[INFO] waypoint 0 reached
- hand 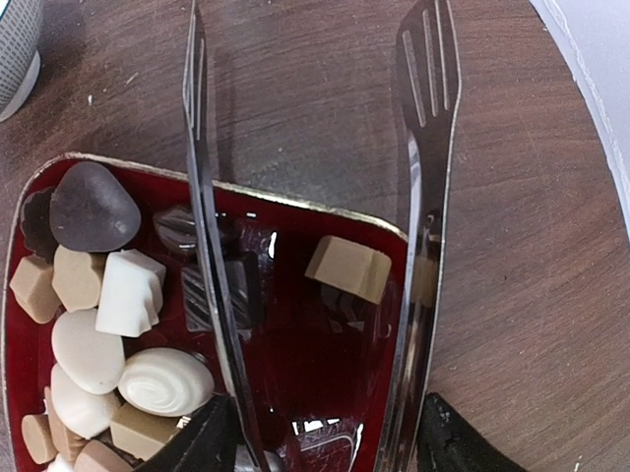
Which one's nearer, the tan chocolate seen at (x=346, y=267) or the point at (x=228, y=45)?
tan chocolate seen at (x=346, y=267)
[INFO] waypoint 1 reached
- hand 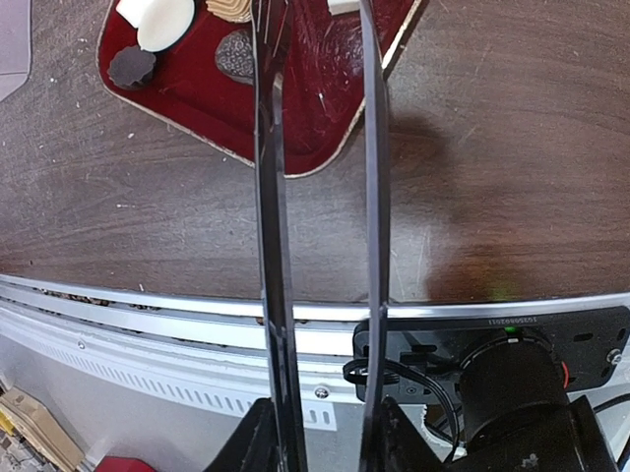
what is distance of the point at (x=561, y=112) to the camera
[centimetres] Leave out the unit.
13.4
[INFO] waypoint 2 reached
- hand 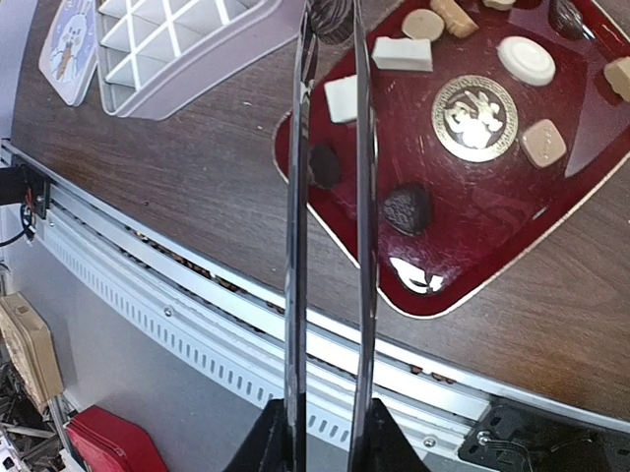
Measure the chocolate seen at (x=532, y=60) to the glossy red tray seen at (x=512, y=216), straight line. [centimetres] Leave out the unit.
9.9
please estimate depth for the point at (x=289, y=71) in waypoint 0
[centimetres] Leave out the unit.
12.8
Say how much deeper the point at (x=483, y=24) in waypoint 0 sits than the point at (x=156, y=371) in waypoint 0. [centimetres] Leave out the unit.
3.6
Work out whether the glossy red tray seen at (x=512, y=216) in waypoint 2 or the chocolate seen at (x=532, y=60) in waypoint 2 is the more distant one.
glossy red tray
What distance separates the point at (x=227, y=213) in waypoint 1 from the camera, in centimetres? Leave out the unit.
19.7
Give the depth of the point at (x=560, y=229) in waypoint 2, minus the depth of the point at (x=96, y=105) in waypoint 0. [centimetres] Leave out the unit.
5.7
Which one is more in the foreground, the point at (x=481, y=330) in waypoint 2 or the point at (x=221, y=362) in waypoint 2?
point at (x=481, y=330) in waypoint 2
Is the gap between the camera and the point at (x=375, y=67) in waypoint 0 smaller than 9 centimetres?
No.
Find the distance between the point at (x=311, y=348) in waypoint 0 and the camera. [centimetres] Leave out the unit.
11.9
